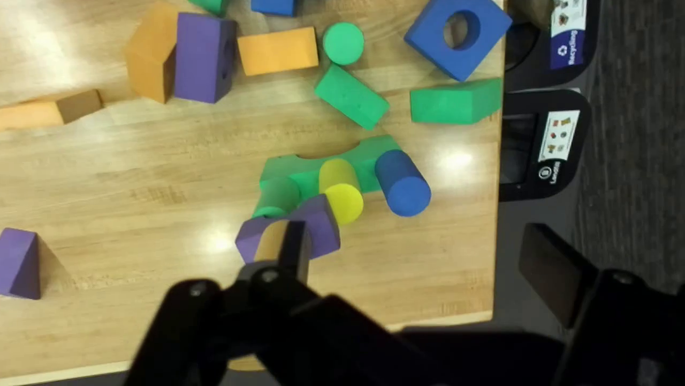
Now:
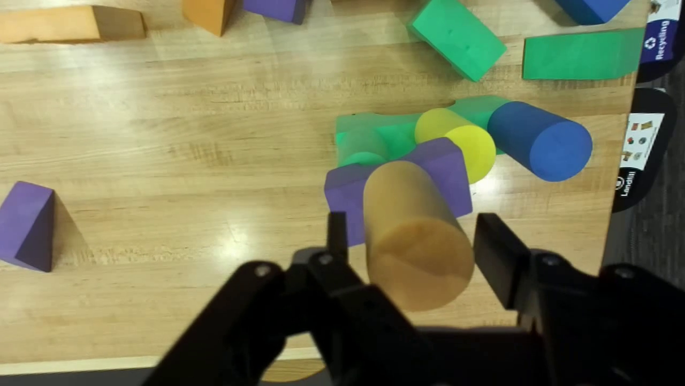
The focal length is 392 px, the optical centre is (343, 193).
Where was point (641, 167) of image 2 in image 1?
[564, 157]
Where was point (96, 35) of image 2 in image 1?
[61, 122]
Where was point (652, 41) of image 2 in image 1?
[563, 48]
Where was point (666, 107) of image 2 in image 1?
[580, 105]
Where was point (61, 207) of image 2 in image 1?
[44, 246]
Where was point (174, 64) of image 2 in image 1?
[128, 126]
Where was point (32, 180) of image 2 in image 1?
[17, 226]
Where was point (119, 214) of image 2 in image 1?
[94, 248]
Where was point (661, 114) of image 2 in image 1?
[577, 111]
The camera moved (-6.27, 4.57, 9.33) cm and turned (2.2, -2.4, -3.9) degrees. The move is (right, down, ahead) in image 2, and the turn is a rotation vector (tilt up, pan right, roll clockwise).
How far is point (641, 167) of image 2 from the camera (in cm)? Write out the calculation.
Match in image 1: (564, 157)
Lens distortion: small
With the camera's turn undone = (564, 157) rotated by (-2.2, 2.4, 3.9) degrees = (587, 187)
Shift in x = 587 - 641 = -54 px
Pixels from centre = 587 - 343 = 244 px
Depth = (focal length * move right - pixels from centre * move ahead) / shift = (392 * (-6.27) - 244 * 9.33) / (-54) = (-2457.84 - 2276.52) / (-54) = -4734.36 / (-54) = 87.7 cm
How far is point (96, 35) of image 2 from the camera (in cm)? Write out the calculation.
Match in image 1: (61, 122)
Lens distortion: small
With the camera's turn undone = (61, 122) rotated by (-2.2, 2.4, 3.9) degrees = (92, 121)
Shift in y = 121 - 35 = 86 px
Pixels from centre = 121 - 193 = -72 px
Depth = (focal length * move down - pixels from centre * move ahead) / shift = (392 * 4.57 - (-72) * 9.33) / 86 = (1791.44 - (-671.76)) / 86 = 2463.2 / 86 = 28.6 cm
